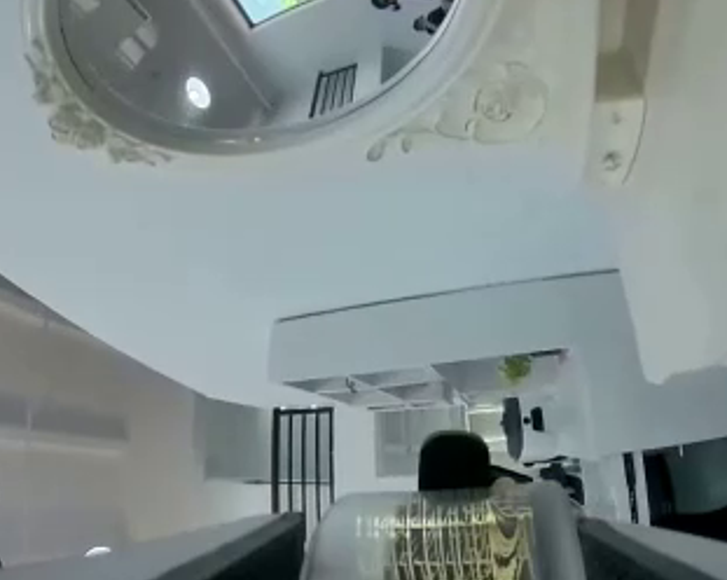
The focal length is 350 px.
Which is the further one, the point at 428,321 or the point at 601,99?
the point at 428,321

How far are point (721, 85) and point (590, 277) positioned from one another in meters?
0.98

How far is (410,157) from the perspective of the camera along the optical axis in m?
0.65

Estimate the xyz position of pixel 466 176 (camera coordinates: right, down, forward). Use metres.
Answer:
(0.202, -0.235, 0.691)

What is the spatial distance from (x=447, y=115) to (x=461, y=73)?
8.3cm

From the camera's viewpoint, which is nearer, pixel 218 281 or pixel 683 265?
pixel 683 265

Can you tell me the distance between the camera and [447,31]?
1.401 ft

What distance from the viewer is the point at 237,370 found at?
2264mm

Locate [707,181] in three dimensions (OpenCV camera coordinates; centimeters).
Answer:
(35.8, -13.4, 27.0)

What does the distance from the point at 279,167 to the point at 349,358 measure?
85.5cm

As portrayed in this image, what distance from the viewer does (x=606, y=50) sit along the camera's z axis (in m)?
0.38

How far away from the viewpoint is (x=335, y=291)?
1.25m

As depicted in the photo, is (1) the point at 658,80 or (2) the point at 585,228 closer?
(1) the point at 658,80

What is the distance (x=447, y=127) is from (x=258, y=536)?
60.8cm

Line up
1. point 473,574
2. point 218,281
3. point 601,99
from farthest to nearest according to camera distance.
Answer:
point 218,281
point 601,99
point 473,574

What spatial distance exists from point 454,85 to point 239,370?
2.17 meters

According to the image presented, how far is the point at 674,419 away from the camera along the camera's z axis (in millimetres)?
771

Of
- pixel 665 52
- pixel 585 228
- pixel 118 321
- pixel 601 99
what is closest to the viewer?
pixel 665 52

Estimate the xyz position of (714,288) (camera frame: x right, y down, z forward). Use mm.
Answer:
(388, -15, 282)

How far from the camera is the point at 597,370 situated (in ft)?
3.10

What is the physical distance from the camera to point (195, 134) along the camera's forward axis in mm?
626

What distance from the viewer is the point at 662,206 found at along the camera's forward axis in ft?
1.23

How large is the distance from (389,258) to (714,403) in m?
1.13
